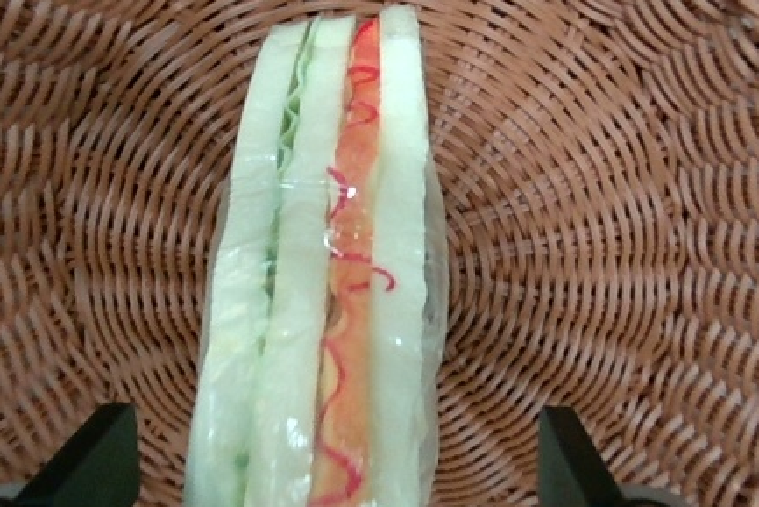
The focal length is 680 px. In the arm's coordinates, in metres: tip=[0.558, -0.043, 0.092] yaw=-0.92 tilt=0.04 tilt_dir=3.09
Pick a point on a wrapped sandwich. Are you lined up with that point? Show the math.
Wrapped sandwich: pixel (328, 330)
Where the gripper would land: (343, 416)
Offset right in the picture ≈ -0.001 m
Offset up in the picture ≈ 0.026 m
Picture right, in the arm's axes = (cos(yaw), sin(yaw)) = (cos(-0.92), sin(-0.92)) = (0.606, -0.796)
Picture up, in the arm's axes = (-sin(yaw), cos(yaw)) = (0.796, 0.606)
Move = offset right · picture right + offset up · picture up = -0.001 · (0.606, -0.796) + 0.026 · (0.796, 0.606) = (0.020, 0.017) m
Target = tip + move = (0.558, -0.043) + (0.020, 0.017) = (0.578, -0.026) m
Distance to move = √(0.020² + 0.017²) = 0.026 m
Lined up (within 0.02 m)? 0.026 ≥ 0.02, so no
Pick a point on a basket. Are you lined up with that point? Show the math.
Basket: pixel (652, 120)
Where the gripper would land: (343, 416)
Offset right in the picture ≈ 0.098 m
Offset up in the picture ≈ 0.064 m
Picture right, in the arm's axes = (cos(yaw), sin(yaw)) = (cos(-0.92), sin(-0.92)) = (0.606, -0.796)
Picture up, in the arm's axes = (-sin(yaw), cos(yaw)) = (0.796, 0.606)
Move = offset right · picture right + offset up · picture up = 0.098 · (0.606, -0.796) + 0.064 · (0.796, 0.606) = (0.110, -0.039) m
Target = tip + move = (0.558, -0.043) + (0.110, -0.039) = (0.668, -0.082) m
Distance to move = √(0.110² + (-0.039)²) = 0.117 m
Lined up (within 0.02 m)? 0.117 ≥ 0.02, so no
